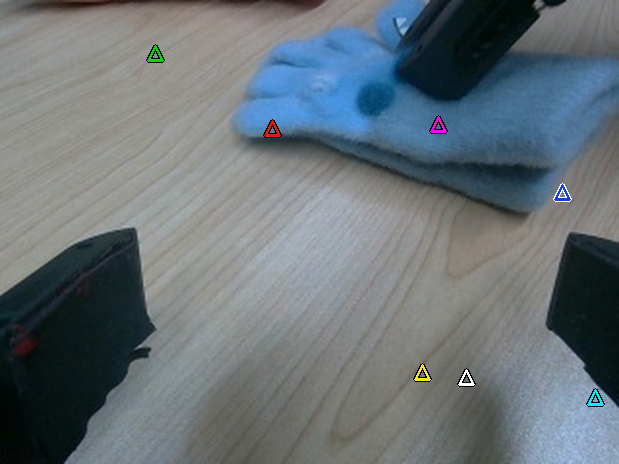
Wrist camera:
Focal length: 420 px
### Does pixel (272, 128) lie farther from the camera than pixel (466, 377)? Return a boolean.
true

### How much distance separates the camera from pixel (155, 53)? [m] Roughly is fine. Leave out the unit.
0.22

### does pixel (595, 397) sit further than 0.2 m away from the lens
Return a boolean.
false

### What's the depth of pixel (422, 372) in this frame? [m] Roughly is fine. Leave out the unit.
0.11

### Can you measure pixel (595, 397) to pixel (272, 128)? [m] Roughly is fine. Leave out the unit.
0.13

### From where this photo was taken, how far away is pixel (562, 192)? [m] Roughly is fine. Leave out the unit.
0.15

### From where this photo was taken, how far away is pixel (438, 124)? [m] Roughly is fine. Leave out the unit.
0.14

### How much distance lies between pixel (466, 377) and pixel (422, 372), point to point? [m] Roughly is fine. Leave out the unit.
0.01

